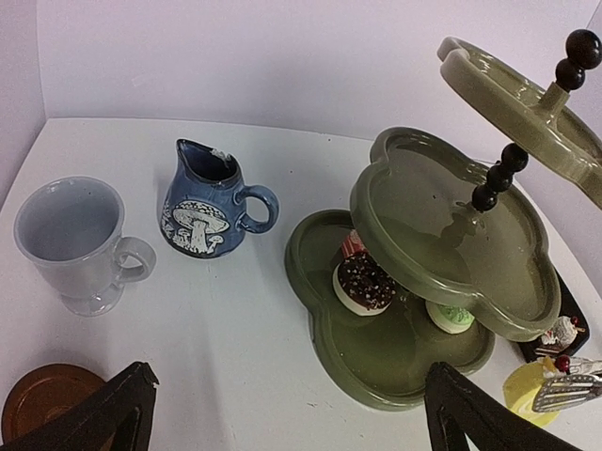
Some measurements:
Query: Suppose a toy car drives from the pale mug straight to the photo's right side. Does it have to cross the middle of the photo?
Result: yes
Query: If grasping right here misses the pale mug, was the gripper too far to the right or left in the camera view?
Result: right
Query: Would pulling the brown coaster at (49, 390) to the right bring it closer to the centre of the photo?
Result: yes
